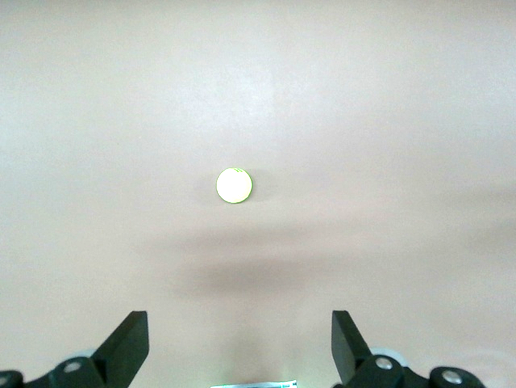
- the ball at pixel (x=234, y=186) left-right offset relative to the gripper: left 39 millimeters
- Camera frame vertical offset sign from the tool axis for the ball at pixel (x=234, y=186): up
